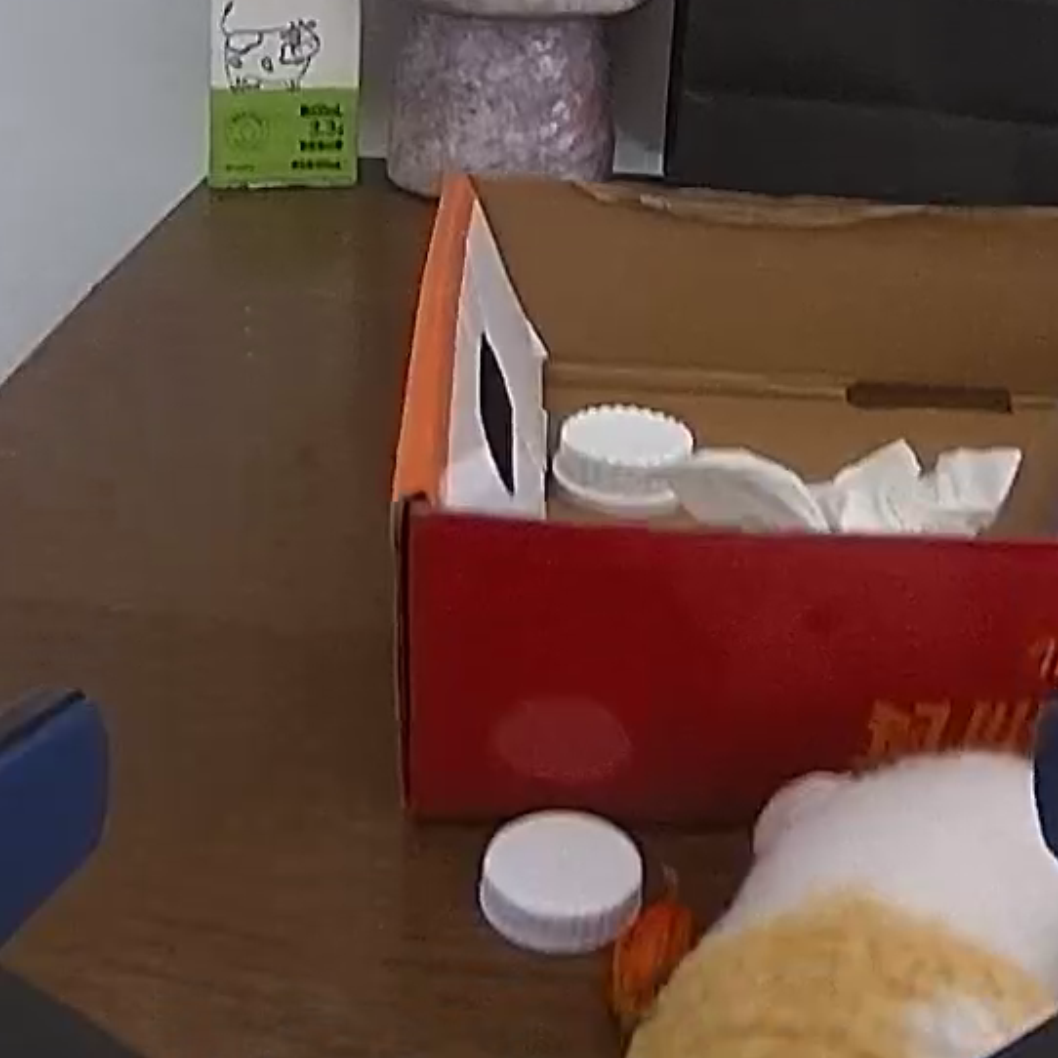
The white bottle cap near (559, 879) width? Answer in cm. ~2.9 centimetres.
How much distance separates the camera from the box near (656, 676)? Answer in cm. ~25.8 centimetres.
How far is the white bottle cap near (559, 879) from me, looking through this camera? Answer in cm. ~25.0 centimetres.
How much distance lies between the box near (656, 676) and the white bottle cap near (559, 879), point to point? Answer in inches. ~1.6 inches.
